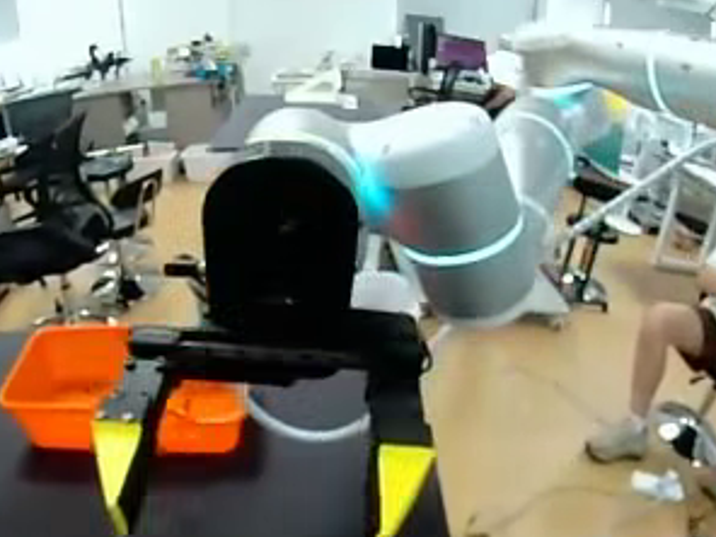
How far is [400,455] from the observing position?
6.77 inches

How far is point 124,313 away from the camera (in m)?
2.148

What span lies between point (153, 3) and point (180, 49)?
1308 mm

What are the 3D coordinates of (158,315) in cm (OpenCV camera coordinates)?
(-87.2, 19.2, 214.2)

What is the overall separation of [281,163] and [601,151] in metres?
2.592

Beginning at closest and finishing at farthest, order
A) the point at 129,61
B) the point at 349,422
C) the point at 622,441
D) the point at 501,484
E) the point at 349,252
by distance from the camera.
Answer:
the point at 349,252 → the point at 349,422 → the point at 501,484 → the point at 622,441 → the point at 129,61

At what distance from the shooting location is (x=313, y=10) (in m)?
4.585

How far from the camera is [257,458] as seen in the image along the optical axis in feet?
1.812

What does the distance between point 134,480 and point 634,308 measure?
10.283ft

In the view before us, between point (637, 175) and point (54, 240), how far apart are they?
403.7 cm

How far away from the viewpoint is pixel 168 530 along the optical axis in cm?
44.8

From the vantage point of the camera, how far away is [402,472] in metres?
0.166

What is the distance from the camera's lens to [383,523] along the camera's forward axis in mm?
151

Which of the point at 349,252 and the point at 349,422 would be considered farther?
the point at 349,422

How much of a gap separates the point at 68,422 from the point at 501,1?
5611 millimetres

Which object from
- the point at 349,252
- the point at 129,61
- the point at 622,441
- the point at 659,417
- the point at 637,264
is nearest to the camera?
the point at 349,252

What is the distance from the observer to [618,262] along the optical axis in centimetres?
332.2

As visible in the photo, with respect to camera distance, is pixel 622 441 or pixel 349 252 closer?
pixel 349 252

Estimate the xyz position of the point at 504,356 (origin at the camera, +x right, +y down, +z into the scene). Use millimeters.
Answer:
(632, 343, 2126)

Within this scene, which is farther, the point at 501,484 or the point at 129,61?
the point at 129,61

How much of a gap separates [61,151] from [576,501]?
2161mm

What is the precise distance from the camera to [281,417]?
615mm

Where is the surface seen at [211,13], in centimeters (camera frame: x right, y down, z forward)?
(-120.2, -255.0, 443.0)
